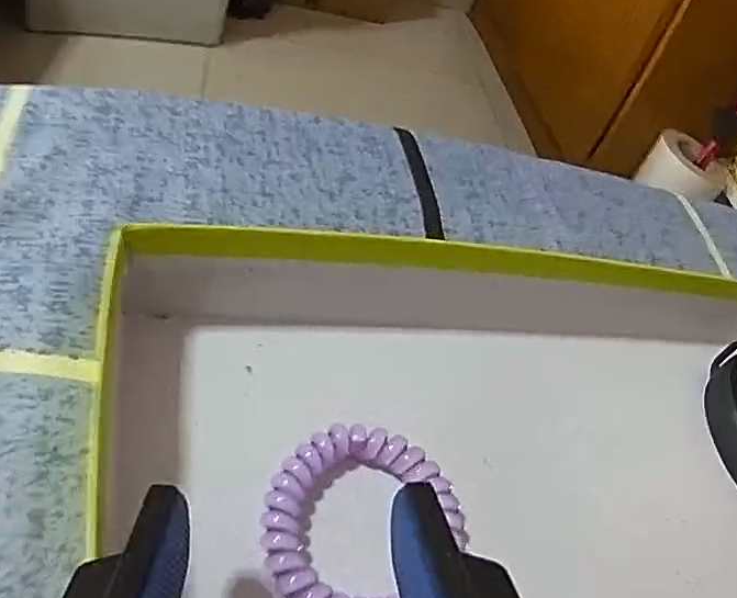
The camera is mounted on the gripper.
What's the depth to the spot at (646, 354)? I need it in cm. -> 23.3cm.
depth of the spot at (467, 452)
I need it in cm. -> 18.3cm.
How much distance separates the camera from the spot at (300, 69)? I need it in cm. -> 124.6cm.
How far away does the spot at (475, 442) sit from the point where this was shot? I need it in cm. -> 18.6cm.
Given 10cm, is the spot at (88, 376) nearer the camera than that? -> Nope.
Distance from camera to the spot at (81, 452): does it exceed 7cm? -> Yep.
